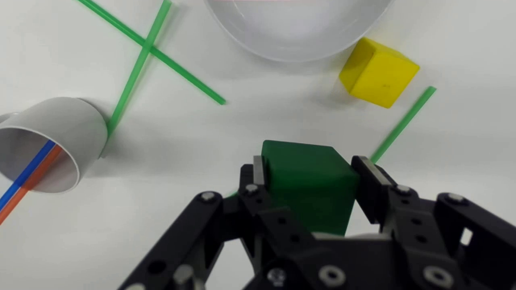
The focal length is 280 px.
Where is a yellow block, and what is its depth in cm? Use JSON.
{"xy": [379, 71], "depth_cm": 27.1}
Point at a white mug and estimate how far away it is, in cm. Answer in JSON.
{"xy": [63, 120], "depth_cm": 29.7}
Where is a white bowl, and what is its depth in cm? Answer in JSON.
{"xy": [294, 30], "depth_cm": 28.6}
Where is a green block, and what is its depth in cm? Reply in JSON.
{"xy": [312, 178], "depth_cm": 15.0}
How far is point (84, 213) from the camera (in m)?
0.473
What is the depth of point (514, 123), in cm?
35.4
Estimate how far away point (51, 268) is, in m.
0.569
